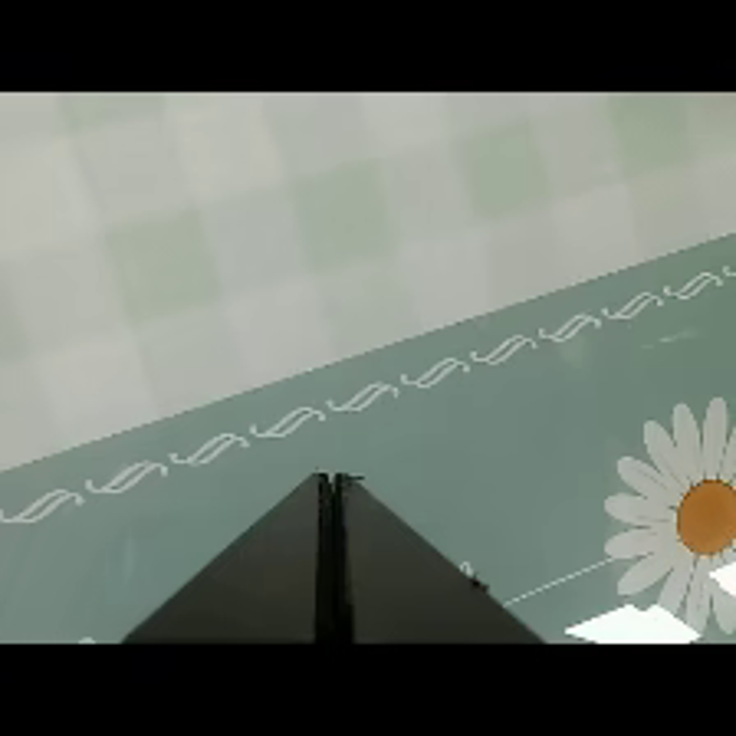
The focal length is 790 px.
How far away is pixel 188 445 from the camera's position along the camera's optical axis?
0.328 metres

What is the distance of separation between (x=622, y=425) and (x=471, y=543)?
0.095m

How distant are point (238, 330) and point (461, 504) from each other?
0.424 feet

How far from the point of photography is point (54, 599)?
0.318 meters

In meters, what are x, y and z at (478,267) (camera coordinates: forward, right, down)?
(0.357, 0.061, -0.051)

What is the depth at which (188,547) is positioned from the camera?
1.086ft

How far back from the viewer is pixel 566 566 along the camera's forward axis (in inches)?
14.87

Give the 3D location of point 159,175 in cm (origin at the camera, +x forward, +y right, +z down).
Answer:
(31.8, -7.4, -8.3)

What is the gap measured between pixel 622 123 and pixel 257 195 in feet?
0.583

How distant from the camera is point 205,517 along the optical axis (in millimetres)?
332

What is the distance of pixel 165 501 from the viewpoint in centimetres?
32.7

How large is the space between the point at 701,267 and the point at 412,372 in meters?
0.158

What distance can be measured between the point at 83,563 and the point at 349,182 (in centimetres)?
19.4

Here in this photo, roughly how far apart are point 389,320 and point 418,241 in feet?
0.123

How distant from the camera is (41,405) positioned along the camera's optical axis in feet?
1.023

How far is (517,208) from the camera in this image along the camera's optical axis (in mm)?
360

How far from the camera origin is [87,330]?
0.315 meters

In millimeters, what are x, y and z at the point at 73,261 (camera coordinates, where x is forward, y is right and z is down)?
(312, -106, -47)
